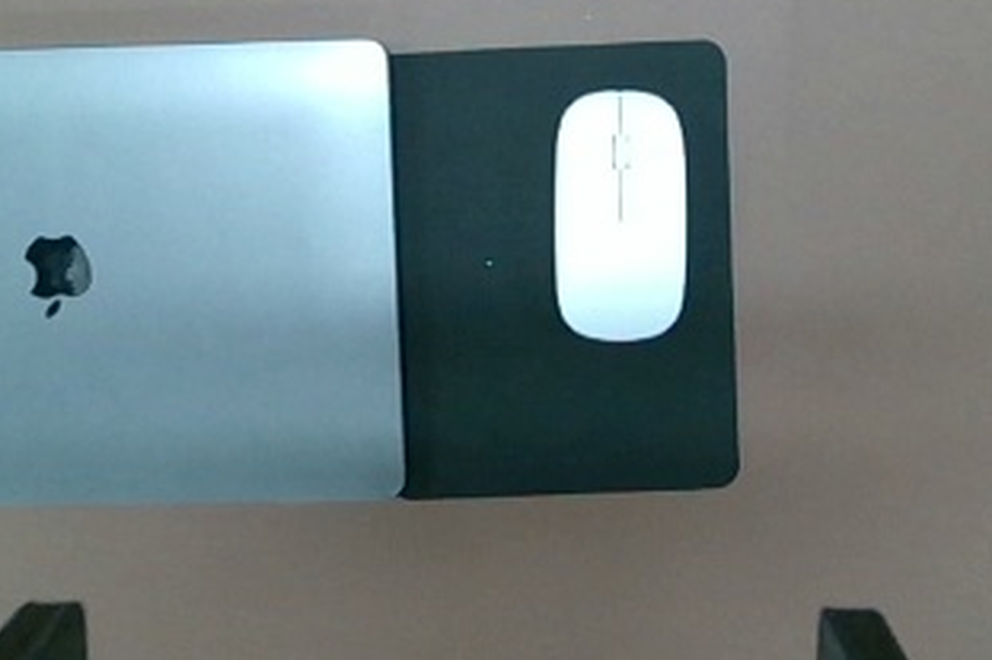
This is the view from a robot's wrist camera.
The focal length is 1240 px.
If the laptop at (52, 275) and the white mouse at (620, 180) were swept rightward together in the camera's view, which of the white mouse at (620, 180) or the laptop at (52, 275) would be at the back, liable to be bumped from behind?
the laptop
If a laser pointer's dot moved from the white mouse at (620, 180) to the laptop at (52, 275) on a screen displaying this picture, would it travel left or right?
left
